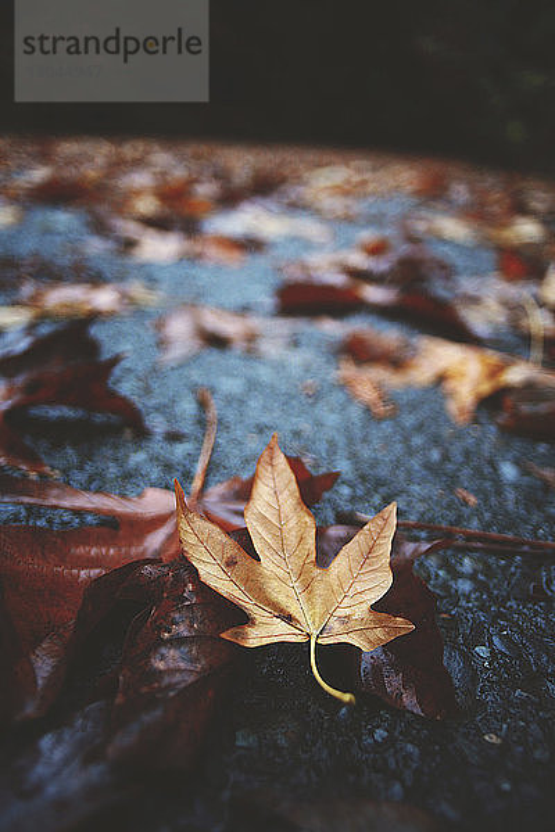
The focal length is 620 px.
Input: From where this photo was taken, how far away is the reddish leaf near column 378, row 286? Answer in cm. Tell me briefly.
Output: Looking through the camera, the reddish leaf near column 378, row 286 is about 49.3 centimetres away.
